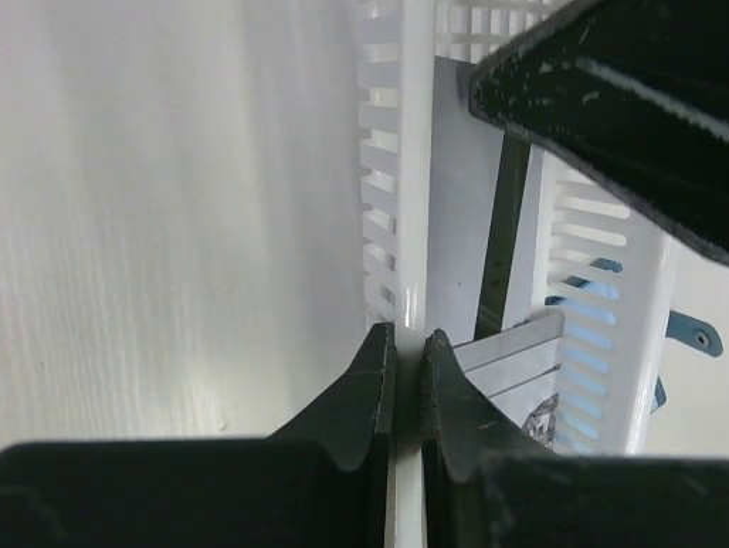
Find the distance between the spot at (334, 308) and the camera. No need to be exact. Reply in plain English. -> Depth: 253 millimeters.
I need the actual distance from the spot at (288, 234) to the spot at (21, 395), not the on-screen one. No need to be exact. Reply in plain English. -> My estimate is 115 millimeters.
Camera-to-spot at (664, 352) range? No need to be exact. Reply in plain English. -> Depth: 338 millimeters.
